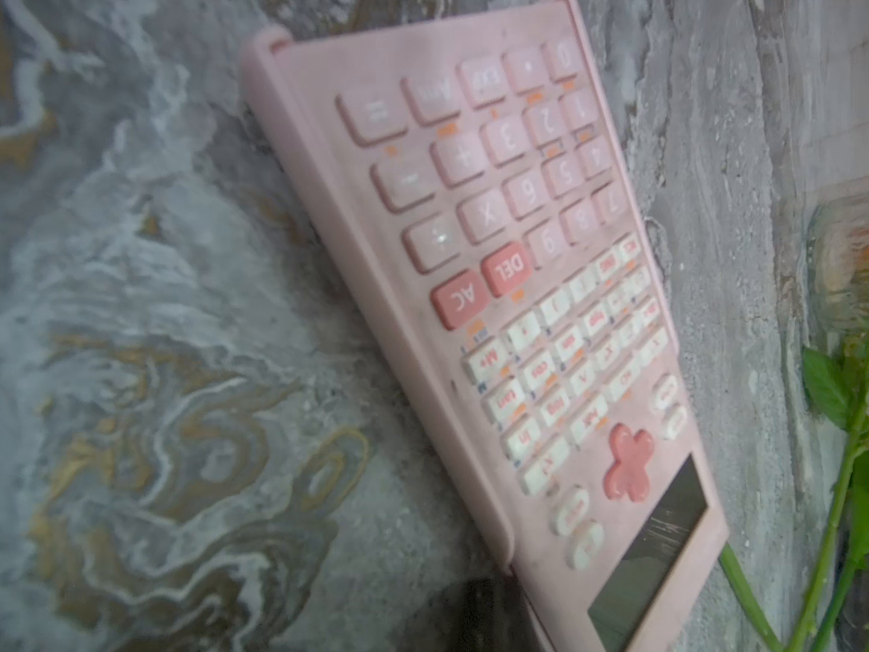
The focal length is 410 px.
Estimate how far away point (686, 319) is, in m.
0.156
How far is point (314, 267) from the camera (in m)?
0.074
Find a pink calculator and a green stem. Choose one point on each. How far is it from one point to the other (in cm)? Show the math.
Pink calculator: at (438, 129), depth: about 7.3 cm
Green stem: at (752, 609), depth: about 18.1 cm
Gap in the image plane: about 19.1 cm
Depth gap = 18.1 - 7.3 = 10.8 cm
Total distance = sqrt(gap in the image plane^2 + depth gap^2) = sqrt(19.1^2 + 10.8^2) = 21.9 cm
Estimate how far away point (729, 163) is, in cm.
17.8
